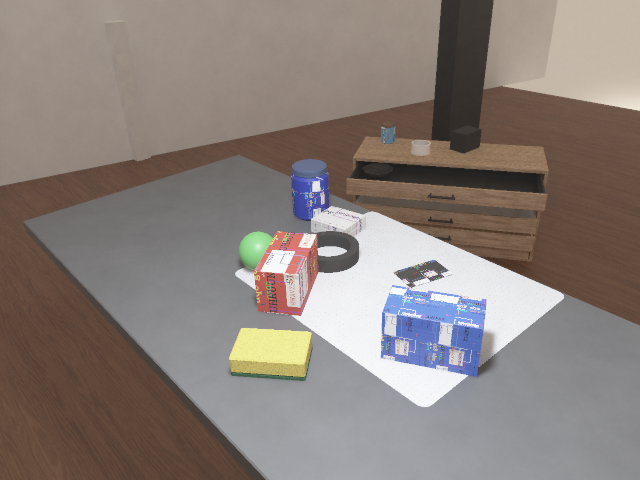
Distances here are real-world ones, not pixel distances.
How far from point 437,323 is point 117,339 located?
1.807 meters

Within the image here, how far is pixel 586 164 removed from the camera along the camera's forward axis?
3.628m

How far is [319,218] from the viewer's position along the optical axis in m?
1.037

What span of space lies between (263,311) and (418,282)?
0.258m

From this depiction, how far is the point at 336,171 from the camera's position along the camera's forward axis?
3656 millimetres

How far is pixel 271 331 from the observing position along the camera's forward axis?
2.434 ft

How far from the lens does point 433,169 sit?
8.521 ft

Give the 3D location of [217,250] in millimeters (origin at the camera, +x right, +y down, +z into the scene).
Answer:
(-190, 19, 1002)

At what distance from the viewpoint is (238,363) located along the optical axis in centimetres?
69.9

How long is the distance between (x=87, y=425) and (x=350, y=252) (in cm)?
132.9

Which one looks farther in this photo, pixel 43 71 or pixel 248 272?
pixel 43 71

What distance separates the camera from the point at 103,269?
956 millimetres

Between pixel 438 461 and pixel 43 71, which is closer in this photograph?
pixel 438 461

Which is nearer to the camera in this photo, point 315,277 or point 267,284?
point 267,284

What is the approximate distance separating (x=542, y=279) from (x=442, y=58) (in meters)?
1.323

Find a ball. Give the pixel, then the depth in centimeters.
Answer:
(253, 248), 89.4 centimeters

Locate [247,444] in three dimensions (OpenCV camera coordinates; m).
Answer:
(-0.082, 0.233, 0.615)

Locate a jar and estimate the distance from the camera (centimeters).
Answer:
(309, 188), 105.3 centimeters

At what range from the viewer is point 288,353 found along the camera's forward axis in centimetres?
70.1
